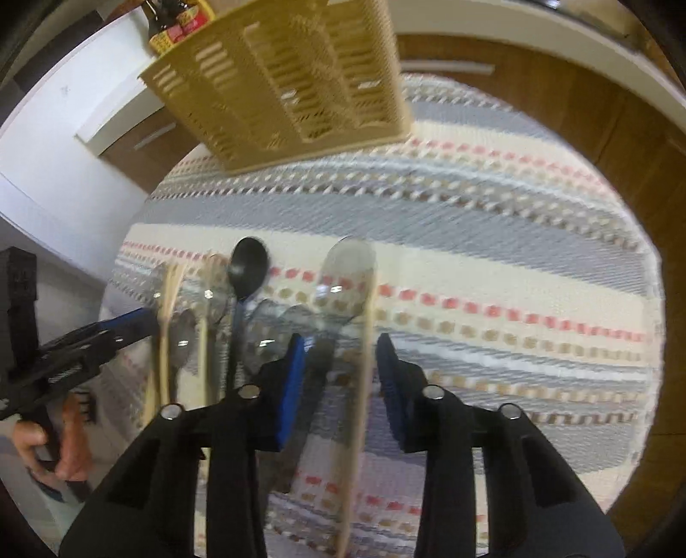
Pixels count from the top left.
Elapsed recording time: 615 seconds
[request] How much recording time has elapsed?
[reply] The elapsed recording time is 615 seconds.
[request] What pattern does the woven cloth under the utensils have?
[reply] stripes with rows of coloured dashes
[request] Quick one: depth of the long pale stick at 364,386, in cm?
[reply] 14.1 cm
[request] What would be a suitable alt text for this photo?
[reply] Black robot gripper fingers reach over spoons and pale sticks laid on a woven cloth, with a yellow basket behind them.
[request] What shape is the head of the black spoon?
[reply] oval
